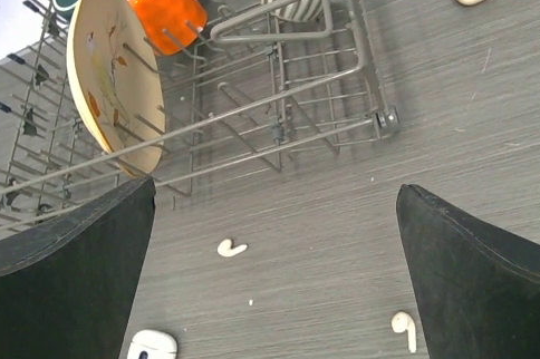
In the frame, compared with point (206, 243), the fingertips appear higher.
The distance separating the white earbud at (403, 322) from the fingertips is 27 centimeters.
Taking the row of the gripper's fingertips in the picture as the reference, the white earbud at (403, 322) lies below it.
